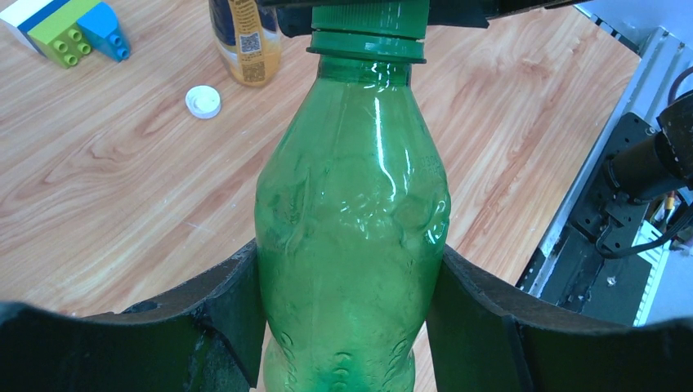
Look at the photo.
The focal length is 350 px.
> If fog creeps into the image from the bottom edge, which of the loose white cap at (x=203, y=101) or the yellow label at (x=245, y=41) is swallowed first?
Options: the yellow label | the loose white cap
the loose white cap
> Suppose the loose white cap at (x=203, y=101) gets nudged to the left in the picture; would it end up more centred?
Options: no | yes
no
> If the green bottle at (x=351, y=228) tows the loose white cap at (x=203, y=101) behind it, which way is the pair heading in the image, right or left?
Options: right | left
right
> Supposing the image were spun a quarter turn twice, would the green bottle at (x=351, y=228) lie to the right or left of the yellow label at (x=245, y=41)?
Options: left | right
left
